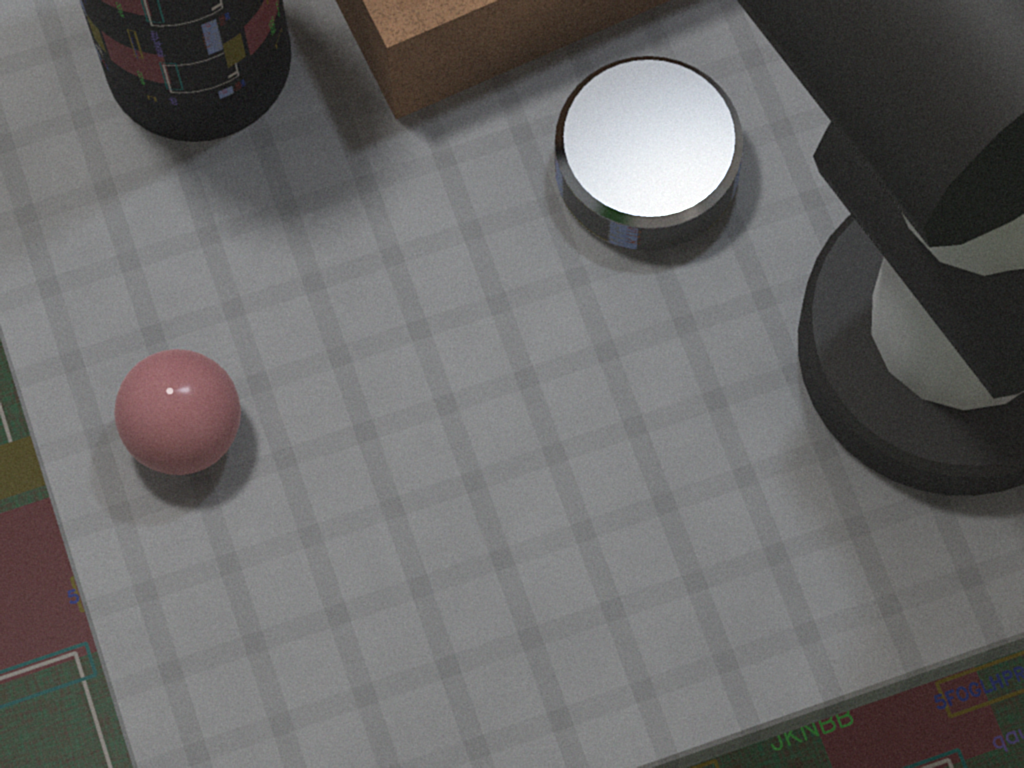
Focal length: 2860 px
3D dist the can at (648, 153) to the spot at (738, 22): 0.10 m
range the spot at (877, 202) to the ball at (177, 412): 0.32 m
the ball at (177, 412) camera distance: 1.23 m
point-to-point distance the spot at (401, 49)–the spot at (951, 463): 0.30 m
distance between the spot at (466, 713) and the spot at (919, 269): 0.29 m
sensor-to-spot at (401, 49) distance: 1.27 m
